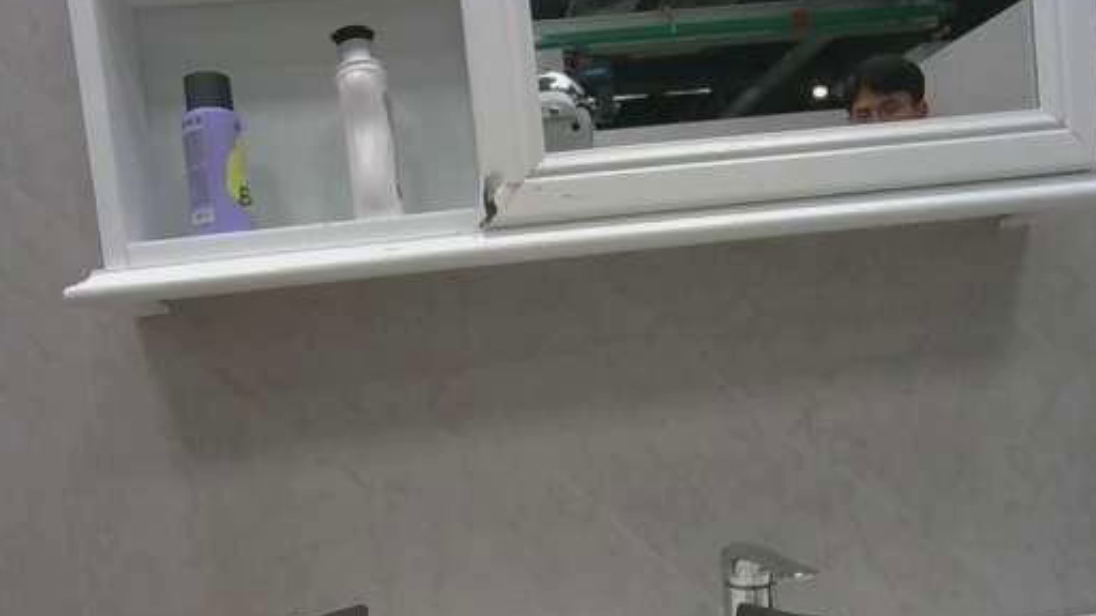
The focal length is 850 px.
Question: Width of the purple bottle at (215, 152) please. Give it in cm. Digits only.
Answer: 4.2

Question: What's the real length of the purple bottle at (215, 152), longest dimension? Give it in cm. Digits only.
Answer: 11.8

